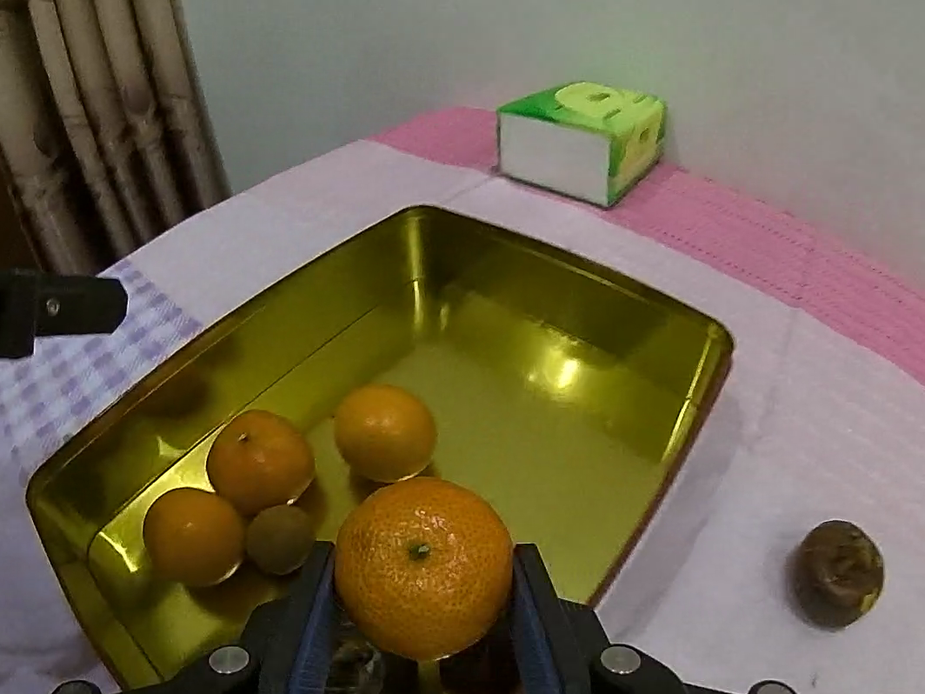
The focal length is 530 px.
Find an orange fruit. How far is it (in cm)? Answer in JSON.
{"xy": [423, 555], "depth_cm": 9.7}
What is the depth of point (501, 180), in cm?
37.1
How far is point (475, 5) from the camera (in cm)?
40.4
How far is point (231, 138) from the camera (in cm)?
87.4
